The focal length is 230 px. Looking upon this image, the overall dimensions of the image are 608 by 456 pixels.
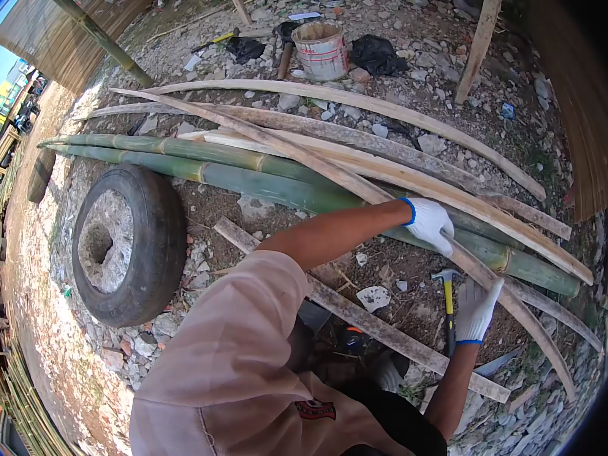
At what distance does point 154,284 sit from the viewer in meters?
0.552

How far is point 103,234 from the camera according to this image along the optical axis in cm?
67.6

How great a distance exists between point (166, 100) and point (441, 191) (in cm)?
98.3

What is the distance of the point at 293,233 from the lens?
30.9cm

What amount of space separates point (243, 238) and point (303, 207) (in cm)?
20.0

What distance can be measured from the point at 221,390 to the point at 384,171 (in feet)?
1.755

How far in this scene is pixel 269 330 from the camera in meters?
0.177

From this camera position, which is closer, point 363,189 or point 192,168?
point 363,189

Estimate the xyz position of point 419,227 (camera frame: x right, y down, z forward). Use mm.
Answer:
(215, 0, 398)

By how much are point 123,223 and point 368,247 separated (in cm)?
74.7

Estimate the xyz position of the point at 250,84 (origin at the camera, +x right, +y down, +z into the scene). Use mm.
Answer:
(-185, -533, 732)

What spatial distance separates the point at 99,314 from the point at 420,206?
0.962 m

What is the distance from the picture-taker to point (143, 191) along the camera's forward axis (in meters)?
0.562

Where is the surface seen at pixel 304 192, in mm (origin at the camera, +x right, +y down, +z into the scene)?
(1, -86, 573)

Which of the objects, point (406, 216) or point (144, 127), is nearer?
point (406, 216)

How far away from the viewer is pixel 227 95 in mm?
805

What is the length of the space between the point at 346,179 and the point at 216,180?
368 millimetres

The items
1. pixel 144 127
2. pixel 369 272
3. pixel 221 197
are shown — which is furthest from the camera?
pixel 144 127

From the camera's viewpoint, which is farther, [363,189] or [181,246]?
[181,246]

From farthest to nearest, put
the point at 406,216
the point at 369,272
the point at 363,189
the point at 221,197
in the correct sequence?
the point at 221,197 > the point at 369,272 > the point at 363,189 > the point at 406,216

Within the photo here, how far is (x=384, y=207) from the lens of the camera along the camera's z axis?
364 millimetres

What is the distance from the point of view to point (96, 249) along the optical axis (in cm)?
61.4

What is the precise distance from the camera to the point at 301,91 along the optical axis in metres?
0.702
